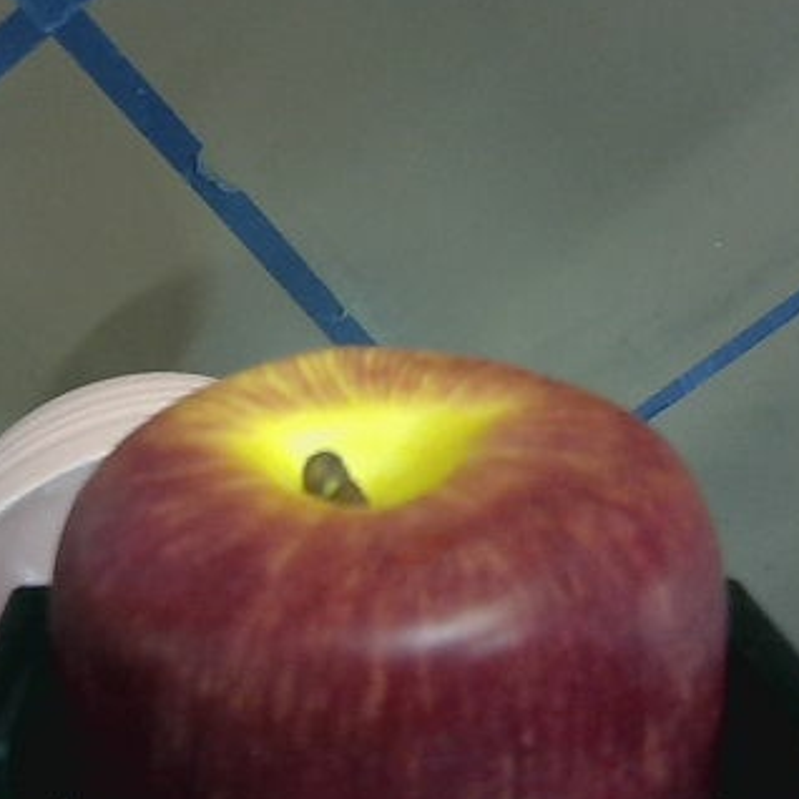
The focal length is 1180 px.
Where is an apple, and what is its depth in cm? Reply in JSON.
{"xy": [385, 611], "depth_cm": 10.4}
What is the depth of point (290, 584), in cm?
10.8
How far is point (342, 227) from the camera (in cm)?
33.3
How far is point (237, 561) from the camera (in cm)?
11.1
